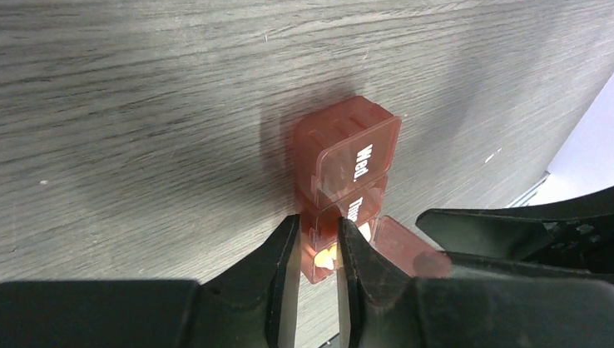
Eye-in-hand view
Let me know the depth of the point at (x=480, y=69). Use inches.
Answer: 7.8 in
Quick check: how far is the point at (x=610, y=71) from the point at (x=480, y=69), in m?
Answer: 0.362 m
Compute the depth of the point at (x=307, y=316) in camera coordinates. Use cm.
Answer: 25.4 cm
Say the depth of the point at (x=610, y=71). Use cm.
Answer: 42.4 cm
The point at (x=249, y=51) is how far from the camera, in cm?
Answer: 10.2 cm
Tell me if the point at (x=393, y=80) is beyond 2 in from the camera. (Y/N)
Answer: Y
